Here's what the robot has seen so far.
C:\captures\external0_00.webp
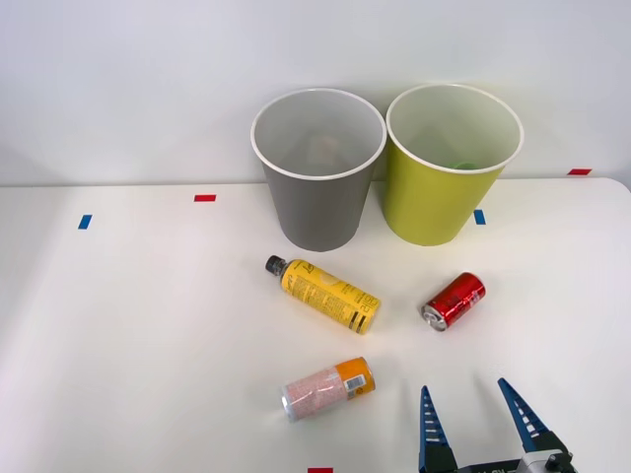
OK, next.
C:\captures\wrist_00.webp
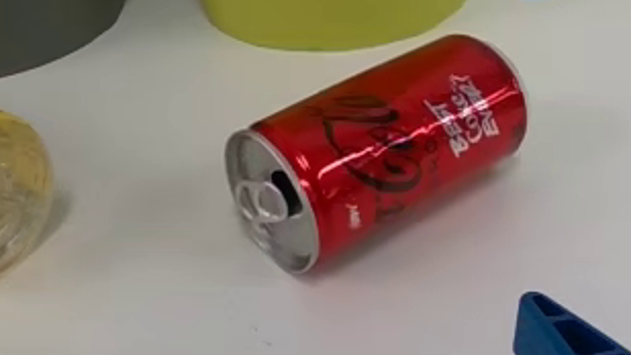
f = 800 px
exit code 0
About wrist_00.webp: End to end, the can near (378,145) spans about 11.2 centimeters.
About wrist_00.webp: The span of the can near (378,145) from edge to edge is 5.0 centimeters.
